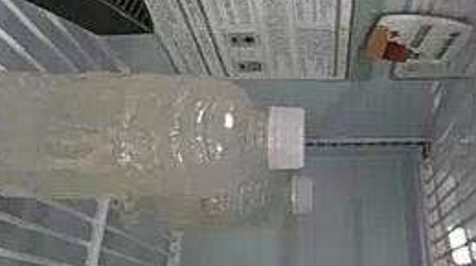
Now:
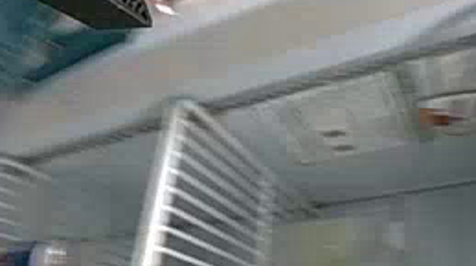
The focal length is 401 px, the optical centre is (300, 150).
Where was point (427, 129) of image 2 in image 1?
[371, 62]
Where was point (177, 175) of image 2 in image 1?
out of view
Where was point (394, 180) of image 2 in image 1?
hidden
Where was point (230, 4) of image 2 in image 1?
out of view
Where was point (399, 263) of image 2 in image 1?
[286, 226]
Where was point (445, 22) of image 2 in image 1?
out of view
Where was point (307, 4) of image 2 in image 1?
out of view
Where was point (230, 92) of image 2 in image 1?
out of view
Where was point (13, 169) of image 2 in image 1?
out of view
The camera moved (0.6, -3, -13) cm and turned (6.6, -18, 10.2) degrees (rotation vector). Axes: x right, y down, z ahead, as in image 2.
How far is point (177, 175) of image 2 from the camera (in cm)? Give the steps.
Match in image 1: out of view, so can't triangulate
Depth by eye ≈ 34.9 cm
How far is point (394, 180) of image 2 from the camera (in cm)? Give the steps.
Match in image 1: hidden, so can't triangulate
Depth by eye ≈ 53.7 cm
